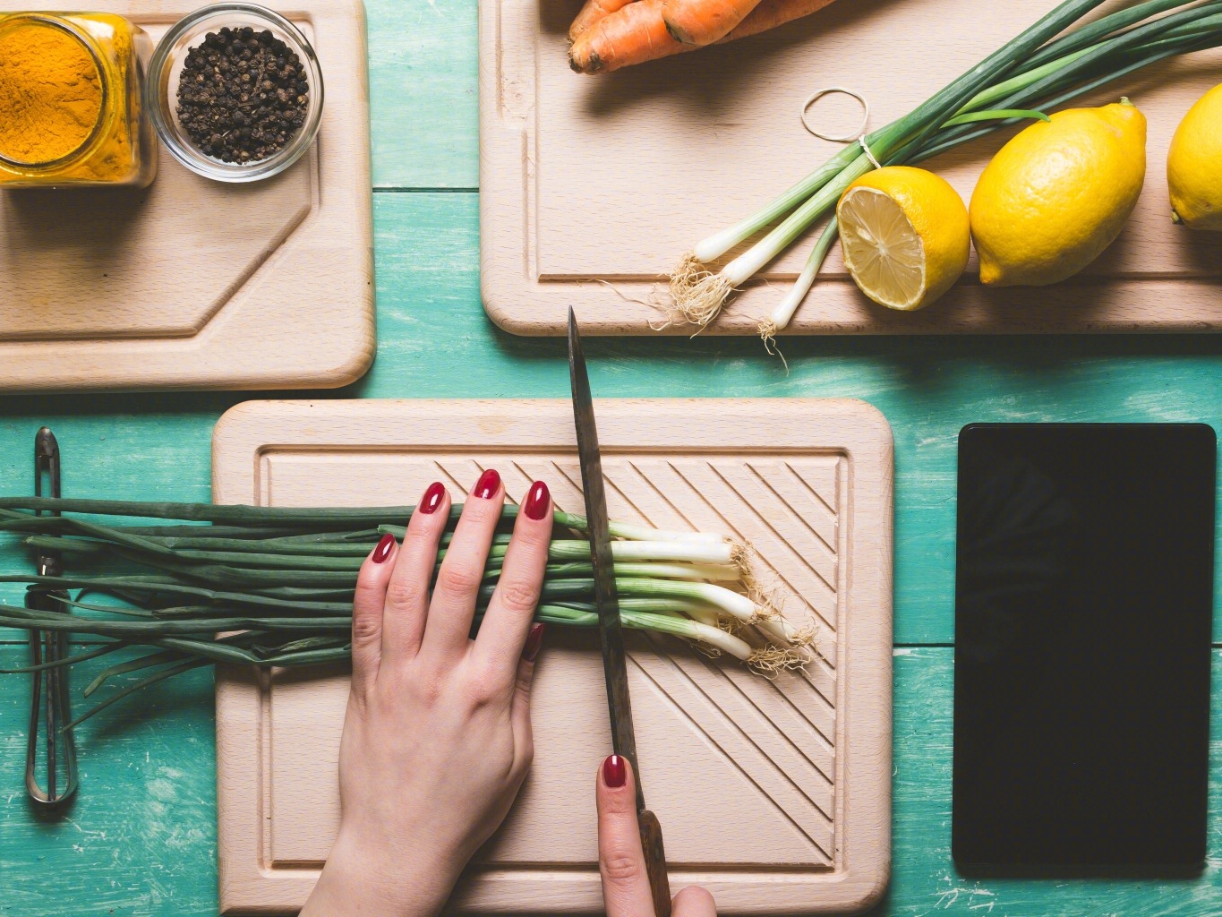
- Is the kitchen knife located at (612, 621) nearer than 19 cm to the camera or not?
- no
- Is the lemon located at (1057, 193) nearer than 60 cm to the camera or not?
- yes
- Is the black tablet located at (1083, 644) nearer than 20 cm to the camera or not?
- no
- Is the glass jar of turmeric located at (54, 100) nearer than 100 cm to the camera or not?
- yes
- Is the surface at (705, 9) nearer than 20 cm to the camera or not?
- no
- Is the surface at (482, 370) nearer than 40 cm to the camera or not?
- no
